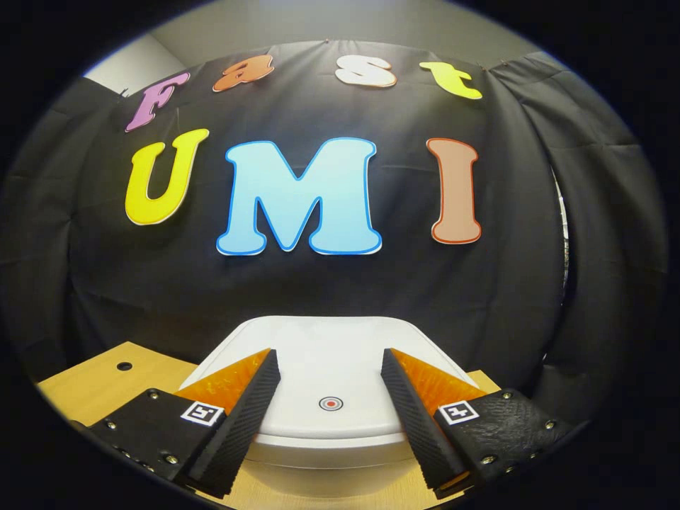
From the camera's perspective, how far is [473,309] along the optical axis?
511 mm

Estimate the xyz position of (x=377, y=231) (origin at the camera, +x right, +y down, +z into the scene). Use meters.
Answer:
(0.077, -0.054, 0.456)

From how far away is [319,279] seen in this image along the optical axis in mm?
467

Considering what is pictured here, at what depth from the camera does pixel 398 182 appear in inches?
18.24

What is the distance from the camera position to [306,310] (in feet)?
1.56

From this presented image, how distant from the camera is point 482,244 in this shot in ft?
1.65

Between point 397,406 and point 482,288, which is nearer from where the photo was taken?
point 397,406

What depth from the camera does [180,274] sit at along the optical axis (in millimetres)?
452

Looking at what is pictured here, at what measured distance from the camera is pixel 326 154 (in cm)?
44.6

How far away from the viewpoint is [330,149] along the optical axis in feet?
1.47

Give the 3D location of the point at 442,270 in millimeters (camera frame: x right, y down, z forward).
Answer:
(247, 42, 500)

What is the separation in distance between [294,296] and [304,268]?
7.5 centimetres

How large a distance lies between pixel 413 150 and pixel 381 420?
56.0cm

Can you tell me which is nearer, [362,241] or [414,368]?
[414,368]

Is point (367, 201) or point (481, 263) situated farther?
point (481, 263)

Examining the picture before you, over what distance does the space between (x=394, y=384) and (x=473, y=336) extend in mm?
555

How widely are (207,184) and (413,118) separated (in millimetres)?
552

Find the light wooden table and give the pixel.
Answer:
[93,382]

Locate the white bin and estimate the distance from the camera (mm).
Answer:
[327,424], 88 mm
